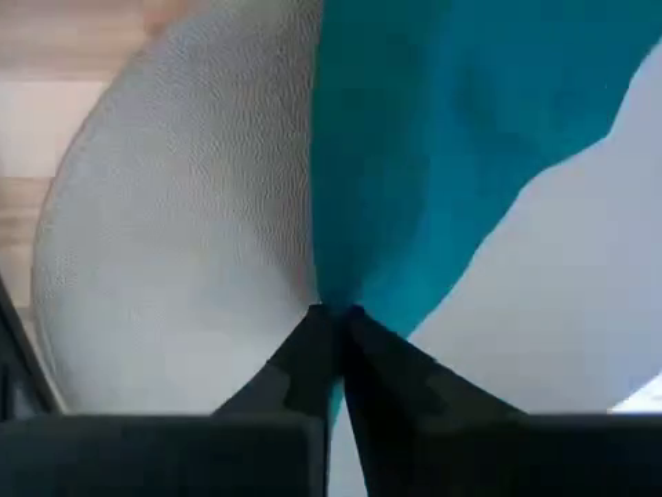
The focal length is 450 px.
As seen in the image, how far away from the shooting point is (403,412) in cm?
6.4

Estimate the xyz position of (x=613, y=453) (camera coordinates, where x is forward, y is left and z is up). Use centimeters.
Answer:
(3.7, -2.2, -1.6)

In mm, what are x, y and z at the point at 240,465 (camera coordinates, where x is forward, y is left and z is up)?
(34, 7, -17)

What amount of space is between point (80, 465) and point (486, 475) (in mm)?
37

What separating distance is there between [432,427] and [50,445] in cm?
4.3

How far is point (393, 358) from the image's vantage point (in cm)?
7.8

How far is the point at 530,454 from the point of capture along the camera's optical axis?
3.8 cm

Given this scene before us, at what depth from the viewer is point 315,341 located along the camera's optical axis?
0.084m

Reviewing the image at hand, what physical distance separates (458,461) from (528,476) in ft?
0.040

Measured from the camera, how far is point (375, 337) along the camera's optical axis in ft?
0.284

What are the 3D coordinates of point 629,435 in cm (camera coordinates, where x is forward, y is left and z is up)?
(3.7, -2.4, -1.5)

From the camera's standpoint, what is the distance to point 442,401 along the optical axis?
64 millimetres

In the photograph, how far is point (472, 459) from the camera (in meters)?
0.047

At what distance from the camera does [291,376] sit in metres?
0.069

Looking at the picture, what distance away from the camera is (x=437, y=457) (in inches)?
2.14
